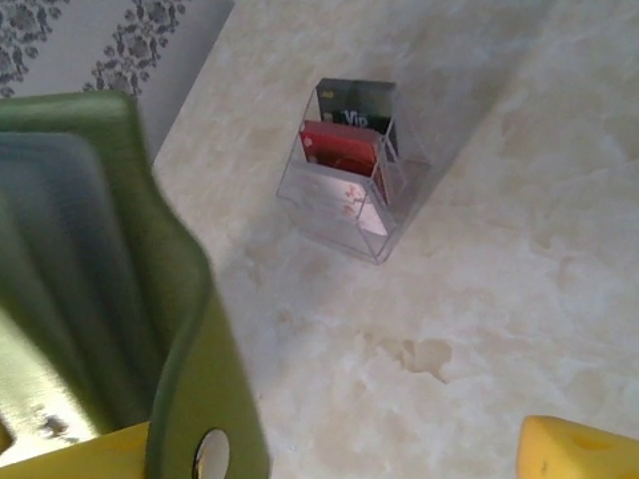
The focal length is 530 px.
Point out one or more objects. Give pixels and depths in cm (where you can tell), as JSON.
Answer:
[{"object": "marble table", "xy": [570, 213], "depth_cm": 32.9}, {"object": "clear plastic box", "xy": [346, 186]}]

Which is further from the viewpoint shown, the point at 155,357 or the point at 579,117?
the point at 579,117

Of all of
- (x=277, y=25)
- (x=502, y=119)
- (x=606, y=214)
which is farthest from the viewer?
(x=277, y=25)

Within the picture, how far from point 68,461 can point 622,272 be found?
0.31m

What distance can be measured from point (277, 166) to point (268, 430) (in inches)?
10.40

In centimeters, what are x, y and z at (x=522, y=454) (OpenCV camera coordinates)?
(3.6, 3.8, 9.0)

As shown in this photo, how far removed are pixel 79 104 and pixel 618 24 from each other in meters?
0.40

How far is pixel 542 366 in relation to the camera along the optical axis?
0.30 meters

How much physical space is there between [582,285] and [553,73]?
0.17 m

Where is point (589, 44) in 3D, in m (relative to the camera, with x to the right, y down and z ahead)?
(0.197, -0.143, 0.369)

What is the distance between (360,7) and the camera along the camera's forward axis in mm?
575

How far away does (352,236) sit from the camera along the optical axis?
43.3 centimetres

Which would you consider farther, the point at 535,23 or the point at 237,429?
the point at 535,23

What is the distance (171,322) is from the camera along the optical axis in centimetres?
9.5

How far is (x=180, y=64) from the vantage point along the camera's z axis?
814mm

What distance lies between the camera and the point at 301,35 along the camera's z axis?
24.75 inches

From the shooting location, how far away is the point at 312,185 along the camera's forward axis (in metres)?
0.43

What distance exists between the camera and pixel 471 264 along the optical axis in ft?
1.19
